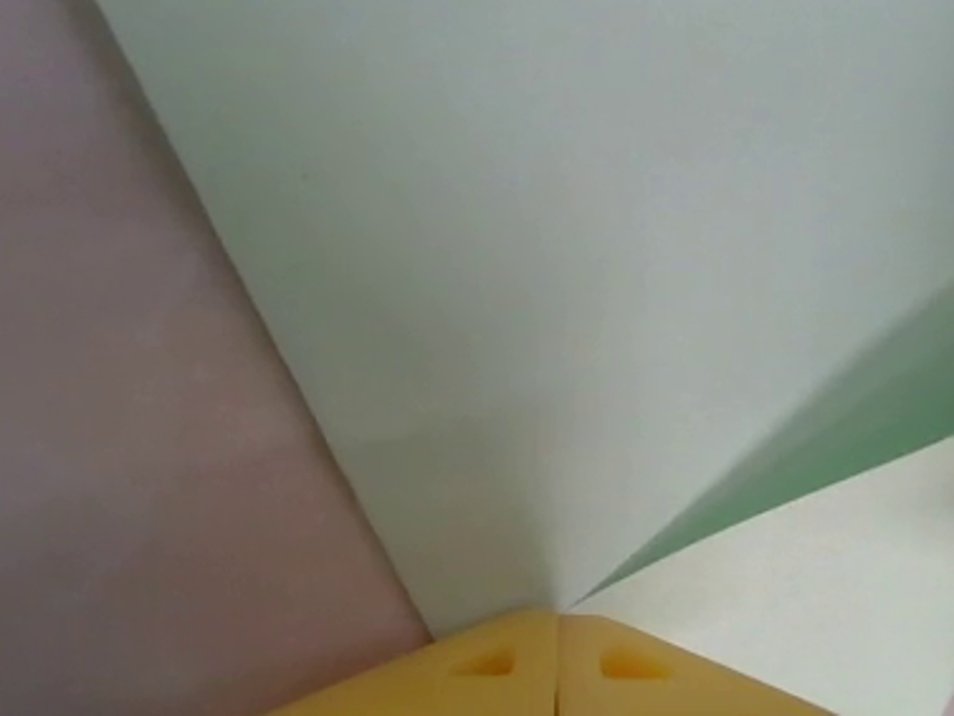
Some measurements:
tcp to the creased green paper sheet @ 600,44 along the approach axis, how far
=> 0.012 meters
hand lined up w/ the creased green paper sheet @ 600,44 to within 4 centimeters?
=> no
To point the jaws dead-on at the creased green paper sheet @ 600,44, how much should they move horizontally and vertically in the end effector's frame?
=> 0.003 meters right and 0.055 meters up
